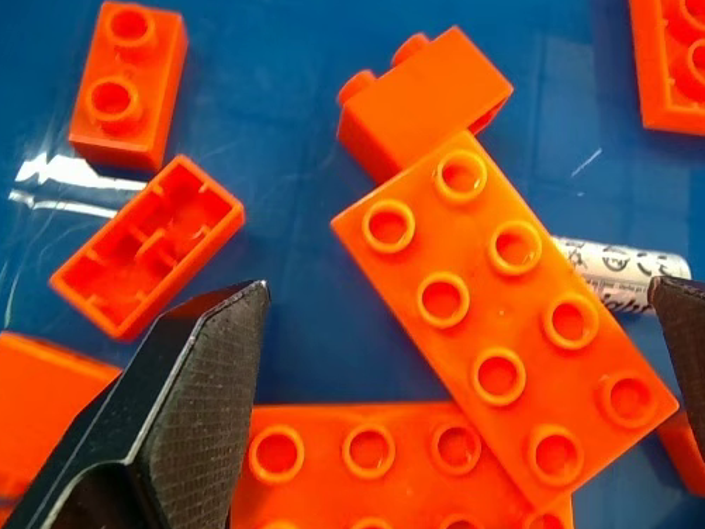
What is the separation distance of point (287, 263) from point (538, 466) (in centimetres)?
6.1

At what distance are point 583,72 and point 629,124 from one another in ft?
0.06

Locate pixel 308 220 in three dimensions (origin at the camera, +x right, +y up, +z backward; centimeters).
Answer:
(-0.9, 0.9, -11.9)

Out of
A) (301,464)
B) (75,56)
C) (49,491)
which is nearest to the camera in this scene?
(49,491)

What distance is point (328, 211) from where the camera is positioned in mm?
120

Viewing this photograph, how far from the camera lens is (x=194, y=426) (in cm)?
6.8

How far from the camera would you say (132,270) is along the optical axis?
0.342 ft

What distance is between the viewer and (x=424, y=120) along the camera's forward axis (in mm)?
110

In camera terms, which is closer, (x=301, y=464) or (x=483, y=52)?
(x=301, y=464)

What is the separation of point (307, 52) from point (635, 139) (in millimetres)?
82

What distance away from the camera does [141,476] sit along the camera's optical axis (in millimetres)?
58

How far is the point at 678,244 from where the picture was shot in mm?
128

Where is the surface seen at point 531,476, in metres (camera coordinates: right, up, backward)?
(0.030, -0.036, -0.092)

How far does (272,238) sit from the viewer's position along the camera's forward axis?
0.12 meters

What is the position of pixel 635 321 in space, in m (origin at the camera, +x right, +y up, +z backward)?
(0.064, -0.013, -0.122)

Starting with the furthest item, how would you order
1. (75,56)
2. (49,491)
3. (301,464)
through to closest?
1. (75,56)
2. (301,464)
3. (49,491)

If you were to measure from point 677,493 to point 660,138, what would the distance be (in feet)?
0.27

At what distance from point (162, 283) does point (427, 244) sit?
4.8 cm

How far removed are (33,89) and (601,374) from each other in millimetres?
125

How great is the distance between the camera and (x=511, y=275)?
97 millimetres

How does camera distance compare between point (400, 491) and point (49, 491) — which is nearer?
point (49, 491)

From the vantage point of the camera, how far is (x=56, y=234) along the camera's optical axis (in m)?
0.11
